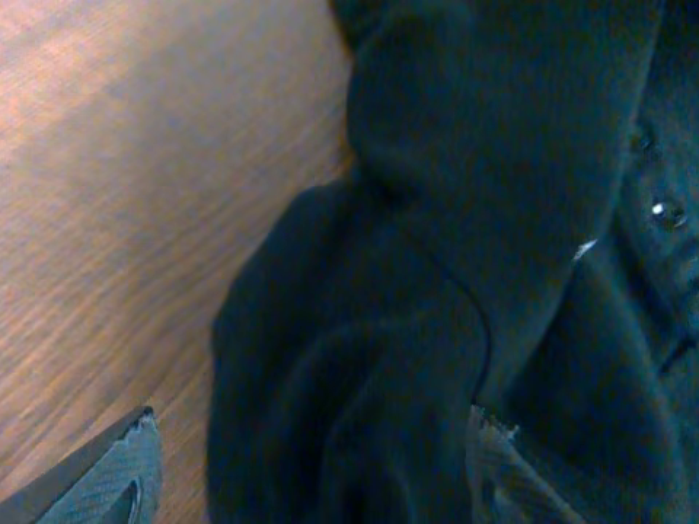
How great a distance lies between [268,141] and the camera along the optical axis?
7.20 inches

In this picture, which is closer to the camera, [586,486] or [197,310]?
[586,486]

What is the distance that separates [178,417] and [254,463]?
28mm

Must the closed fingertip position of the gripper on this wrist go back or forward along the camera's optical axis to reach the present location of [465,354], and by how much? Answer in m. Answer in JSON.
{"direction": "forward", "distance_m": 0.035}

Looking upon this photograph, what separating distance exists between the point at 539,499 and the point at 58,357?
0.136 meters

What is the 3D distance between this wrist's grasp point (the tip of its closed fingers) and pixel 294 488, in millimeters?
43

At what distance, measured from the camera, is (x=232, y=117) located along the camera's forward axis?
18.4 cm

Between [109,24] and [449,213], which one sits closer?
[449,213]

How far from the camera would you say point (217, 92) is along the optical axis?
0.615ft

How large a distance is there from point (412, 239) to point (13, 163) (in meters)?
0.142

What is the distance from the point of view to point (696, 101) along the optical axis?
22.8cm

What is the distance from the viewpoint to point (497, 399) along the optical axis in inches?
5.34

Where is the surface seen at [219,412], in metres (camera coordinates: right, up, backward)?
(-0.039, -0.045, -0.140)

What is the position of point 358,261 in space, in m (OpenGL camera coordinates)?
(0.003, 0.000, -0.152)

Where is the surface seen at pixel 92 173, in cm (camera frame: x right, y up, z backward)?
(-9.2, 3.2, -16.3)

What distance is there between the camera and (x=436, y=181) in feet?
0.511

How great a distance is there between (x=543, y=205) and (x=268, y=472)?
0.113m

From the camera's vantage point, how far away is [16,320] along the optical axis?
14.0cm

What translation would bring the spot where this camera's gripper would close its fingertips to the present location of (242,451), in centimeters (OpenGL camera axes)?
(-2.3, -2.0, -3.8)

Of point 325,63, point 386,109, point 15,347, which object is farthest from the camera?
point 325,63

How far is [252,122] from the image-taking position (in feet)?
0.607

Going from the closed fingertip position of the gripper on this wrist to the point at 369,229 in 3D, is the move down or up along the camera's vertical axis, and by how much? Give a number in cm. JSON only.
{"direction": "up", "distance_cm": 4.5}

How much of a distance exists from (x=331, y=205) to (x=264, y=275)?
3.4cm

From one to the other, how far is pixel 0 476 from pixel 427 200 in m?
0.149

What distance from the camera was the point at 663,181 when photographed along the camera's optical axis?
0.202 m

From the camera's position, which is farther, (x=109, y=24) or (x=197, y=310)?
(x=109, y=24)

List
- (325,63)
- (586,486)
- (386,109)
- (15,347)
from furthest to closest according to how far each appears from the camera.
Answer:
1. (325,63)
2. (386,109)
3. (15,347)
4. (586,486)
